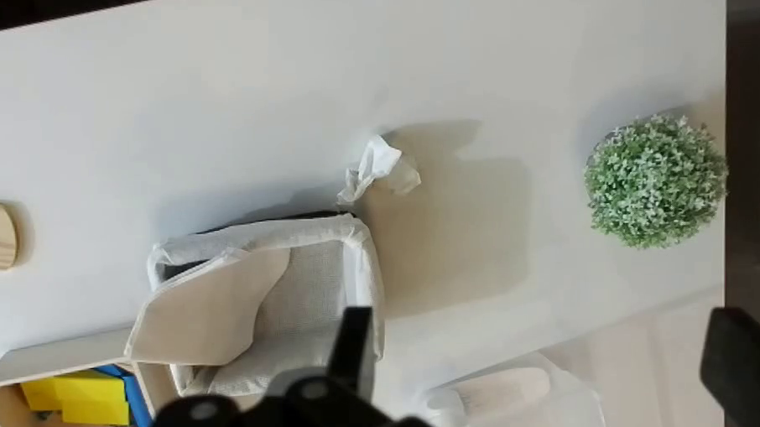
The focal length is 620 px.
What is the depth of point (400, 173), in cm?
55.8
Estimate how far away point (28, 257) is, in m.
0.553
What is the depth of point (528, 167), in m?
0.612
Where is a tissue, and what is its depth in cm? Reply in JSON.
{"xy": [382, 164], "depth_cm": 54.2}
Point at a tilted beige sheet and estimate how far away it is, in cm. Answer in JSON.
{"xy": [206, 315], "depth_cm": 52.8}
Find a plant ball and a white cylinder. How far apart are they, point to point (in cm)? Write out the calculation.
Plant ball: pixel (655, 184), depth ≈ 52.2 cm
White cylinder: pixel (449, 412), depth ≈ 65.7 cm
Gap across the image ≈ 28.1 cm
Depth gap = 65.7 − 52.2 = 13.5 cm
Total distance = √(gap across the image² + depth gap²) = √(28.1² + 13.5²) = 31.2 cm
